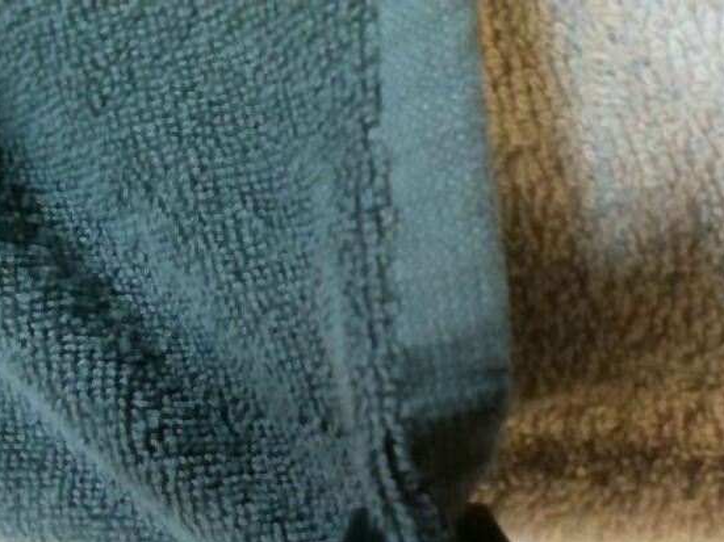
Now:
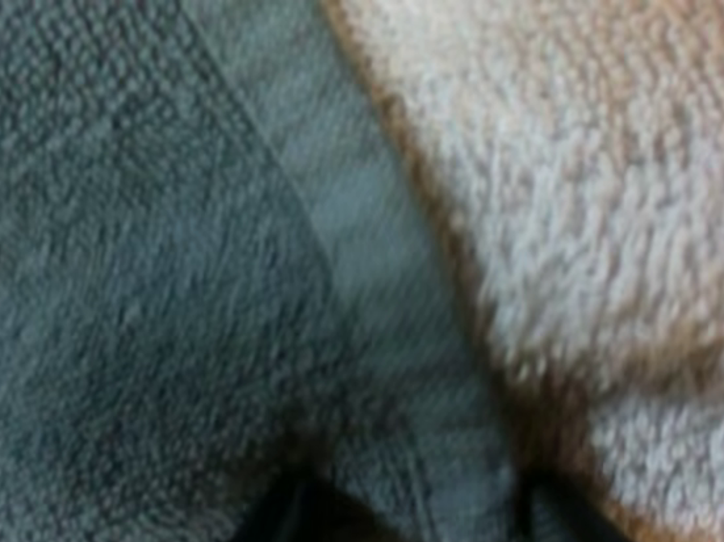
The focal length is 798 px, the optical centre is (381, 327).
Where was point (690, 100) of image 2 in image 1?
[701, 195]
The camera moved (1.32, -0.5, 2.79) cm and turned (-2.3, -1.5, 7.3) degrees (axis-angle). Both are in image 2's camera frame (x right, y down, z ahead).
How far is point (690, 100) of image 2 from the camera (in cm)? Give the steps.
Same point in image 1: (701, 195)
Lens distortion: small
Without the rotation = (701, 195) rotated by (2.3, 1.5, -7.3) degrees = (706, 118)
Parallax in y = 118 − 100 = 18 px
Pixels from centre = 118 − 327 = -209 px
Depth = (focal length × move down − pixels from centre × move ahead) ÷ parallax = (798 × (-0.5) − (-209) × 2.79) ÷ 18 = (-399 − (-583.11)) ÷ 18 = 184.11 ÷ 18 = 10.2 cm
